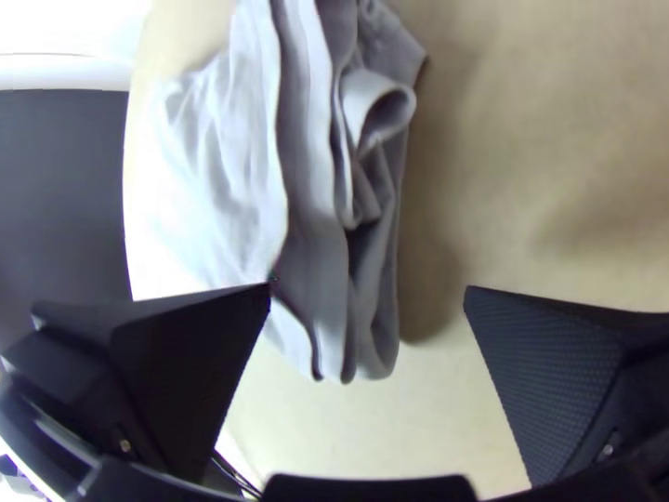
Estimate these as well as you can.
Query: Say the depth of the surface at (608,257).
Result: 9.3 centimeters
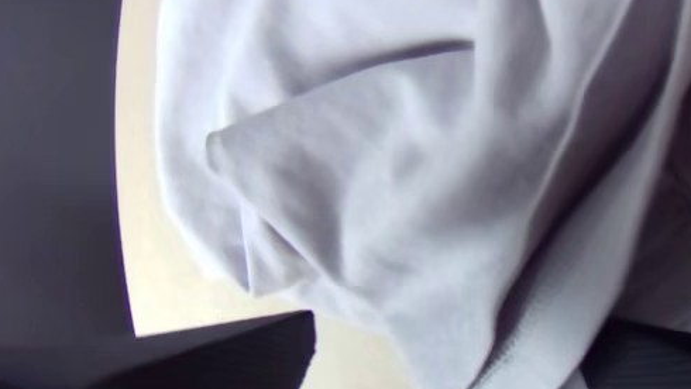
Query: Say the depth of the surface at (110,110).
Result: 133.6 centimeters
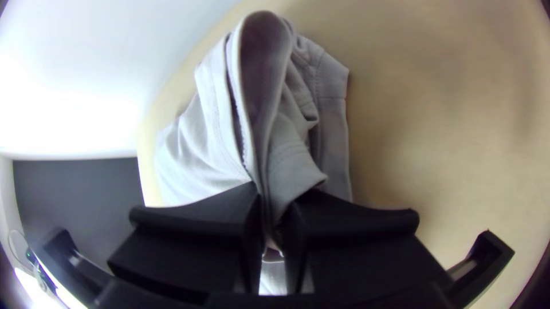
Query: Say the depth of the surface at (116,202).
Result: 116.6 centimeters
